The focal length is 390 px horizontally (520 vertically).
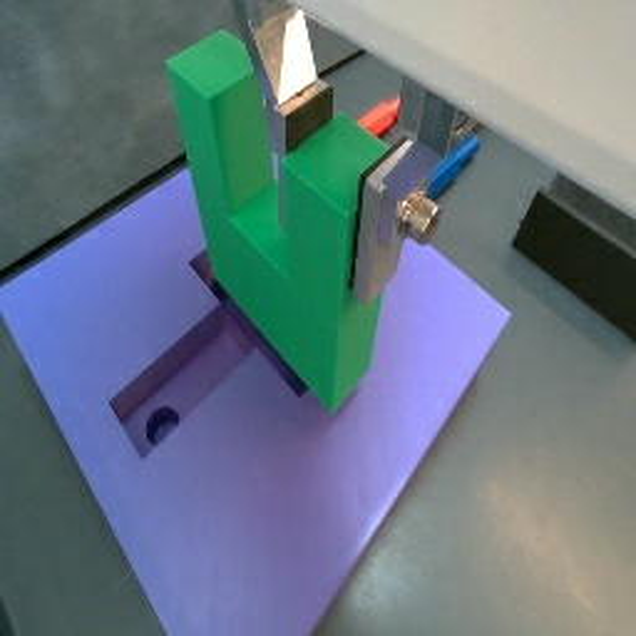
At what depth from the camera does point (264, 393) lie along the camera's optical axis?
0.214 metres

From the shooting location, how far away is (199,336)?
0.241m

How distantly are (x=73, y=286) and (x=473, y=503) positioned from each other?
271mm

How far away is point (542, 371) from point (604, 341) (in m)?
0.066

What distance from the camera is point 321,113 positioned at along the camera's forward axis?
0.455 ft

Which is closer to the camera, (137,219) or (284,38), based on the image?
(284,38)

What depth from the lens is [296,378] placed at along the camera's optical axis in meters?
0.222

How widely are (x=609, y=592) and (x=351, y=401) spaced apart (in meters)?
0.176

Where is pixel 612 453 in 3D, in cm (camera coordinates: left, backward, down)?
(-21.0, -26.8, 6.9)

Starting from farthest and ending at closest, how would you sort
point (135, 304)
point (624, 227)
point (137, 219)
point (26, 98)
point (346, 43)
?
point (346, 43) → point (624, 227) → point (26, 98) → point (137, 219) → point (135, 304)

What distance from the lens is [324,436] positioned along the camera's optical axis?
204mm

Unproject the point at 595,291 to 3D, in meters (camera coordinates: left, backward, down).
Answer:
(-0.238, -0.322, -0.018)

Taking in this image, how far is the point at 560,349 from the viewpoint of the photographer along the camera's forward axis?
1.009 ft

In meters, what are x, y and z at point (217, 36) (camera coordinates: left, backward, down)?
(0.042, -0.173, -0.096)

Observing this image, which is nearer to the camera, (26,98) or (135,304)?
(135,304)

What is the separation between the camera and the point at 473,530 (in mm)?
238

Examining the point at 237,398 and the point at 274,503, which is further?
the point at 237,398

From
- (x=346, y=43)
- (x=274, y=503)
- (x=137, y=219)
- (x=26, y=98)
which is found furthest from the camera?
(x=346, y=43)

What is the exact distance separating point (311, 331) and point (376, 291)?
0.042 m

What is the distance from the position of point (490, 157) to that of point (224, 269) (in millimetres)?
339

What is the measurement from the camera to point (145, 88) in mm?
358

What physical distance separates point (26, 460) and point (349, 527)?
20.5cm

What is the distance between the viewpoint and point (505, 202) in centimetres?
38.9
